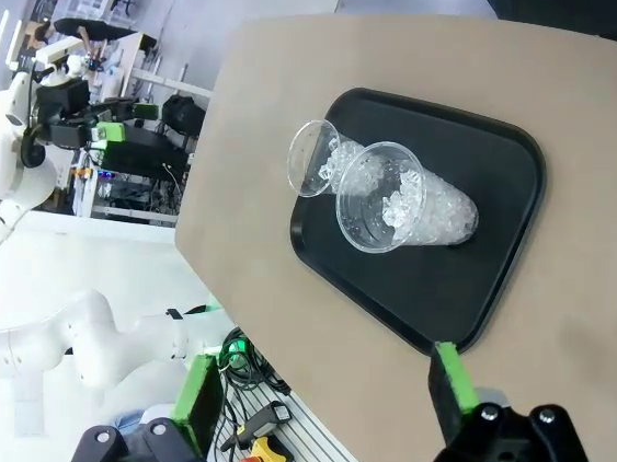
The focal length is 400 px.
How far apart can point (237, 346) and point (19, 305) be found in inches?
51.83

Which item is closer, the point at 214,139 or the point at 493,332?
the point at 493,332

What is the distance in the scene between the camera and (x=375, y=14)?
1.731 feet

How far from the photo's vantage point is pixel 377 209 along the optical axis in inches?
14.44

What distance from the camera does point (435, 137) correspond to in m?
0.443

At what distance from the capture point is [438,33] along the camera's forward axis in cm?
44.4

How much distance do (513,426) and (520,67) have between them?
40.4cm

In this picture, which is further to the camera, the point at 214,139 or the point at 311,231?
the point at 214,139

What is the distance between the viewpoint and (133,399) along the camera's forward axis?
209.1 centimetres

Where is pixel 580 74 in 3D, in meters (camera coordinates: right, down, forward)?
(0.278, -0.159, 0.311)

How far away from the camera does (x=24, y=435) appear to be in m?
1.696

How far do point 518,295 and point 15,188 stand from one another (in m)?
0.693

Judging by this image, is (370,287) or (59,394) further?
(59,394)

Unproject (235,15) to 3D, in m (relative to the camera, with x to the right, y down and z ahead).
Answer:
(-0.576, -1.731, 2.789)

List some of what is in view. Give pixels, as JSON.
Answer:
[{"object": "taller cup", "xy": [404, 204]}]

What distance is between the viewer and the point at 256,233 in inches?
27.34

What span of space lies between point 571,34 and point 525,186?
0.590ft

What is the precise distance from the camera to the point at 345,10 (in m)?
1.833
